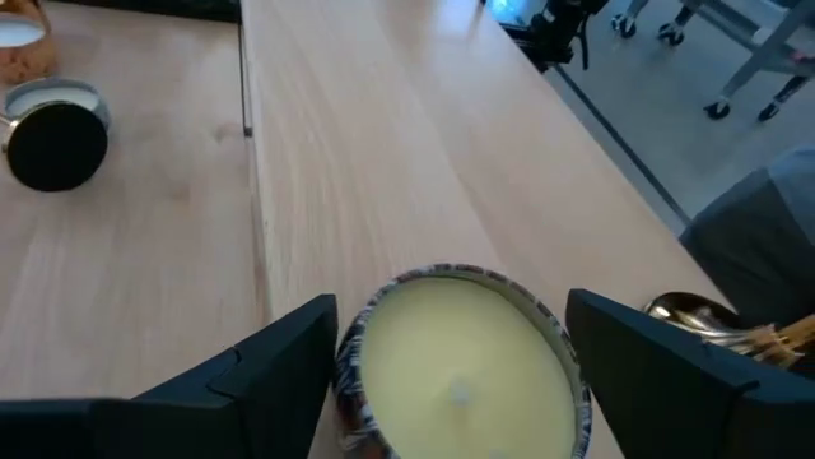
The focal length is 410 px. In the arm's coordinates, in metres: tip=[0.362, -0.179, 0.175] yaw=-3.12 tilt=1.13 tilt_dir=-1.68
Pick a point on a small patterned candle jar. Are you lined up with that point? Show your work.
Small patterned candle jar: pixel (460, 386)
Where the gripper would land if lowered straight down: (448, 305)
Offset right in the image ≈ 0.001 m
Offset up in the image ≈ -0.023 m
Image right, in the arm's axes = (cos(yaw), sin(yaw)) = (cos(-3.12), sin(-3.12)) = (-1.000, -0.022)
Image up, in the arm's axes = (-sin(yaw), cos(yaw)) = (0.022, -1.000)
Move = offset right × image right + offset up × image up = 0.001 × (-1.000, -0.022) + (-0.023) × (0.022, -1.000) = (-0.002, 0.023) m
Goal = tip + move = (0.362, -0.179) + (-0.002, 0.023) = (0.360, -0.156) m
Distance to move = √((-0.002)² + 0.023²) = 0.023 m
Lined up (within 0.02 m)? 0.023 ≥ 0.02, so no
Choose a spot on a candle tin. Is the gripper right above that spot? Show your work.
Candle tin: pixel (358, 437)
Where the gripper would land if lowered straight down: (448, 305)
Offset right in the image ≈ -0.021 m
Offset up in the image ≈ -0.036 m
Image right, in the arm's axes = (cos(yaw), sin(yaw)) = (cos(-3.12), sin(-3.12)) = (-1.000, -0.022)
Image up, in the arm's axes = (-sin(yaw), cos(yaw)) = (0.022, -1.000)
Move = offset right × image right + offset up × image up = -0.021 × (-1.000, -0.022) + (-0.036) × (0.022, -1.000) = (0.020, 0.036) m
Goal = tip + move = (0.362, -0.179) + (0.020, 0.036) = (0.382, -0.143) m
Distance to move = √(0.020² + 0.036²) = 0.041 m
Lined up (within 0.02 m)? 0.041 ≥ 0.02, so no
